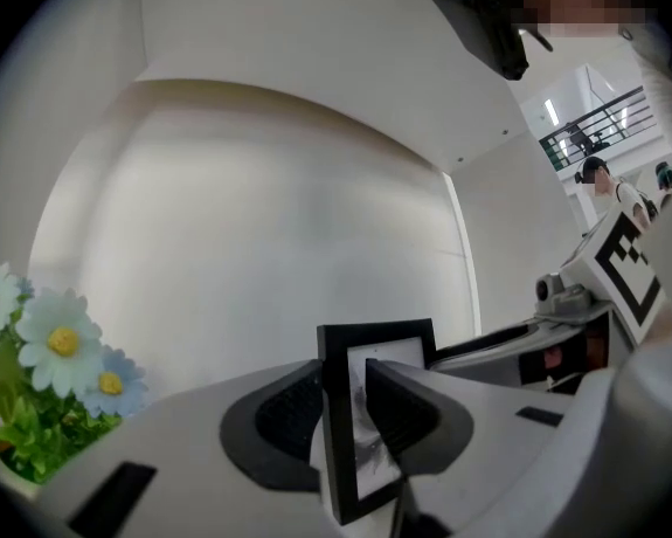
Depth reading at the spot at pixel (261, 170)? Roughly is fine. Write numbers in words. twenty-two centimetres
distance from camera to the spot at pixel (240, 225)? Roughly is fine. Write numbers in words. twenty centimetres
Which is closer: the spot at pixel (411, 234), the spot at pixel (479, 374)? the spot at pixel (479, 374)
What's the camera depth reading for the spot at pixel (279, 289)? Roughly is fine. Write numbers in words. twenty centimetres
Looking at this photo, is the spot at pixel (293, 122) or the spot at pixel (298, 284) farther from where the picture was taken? the spot at pixel (293, 122)
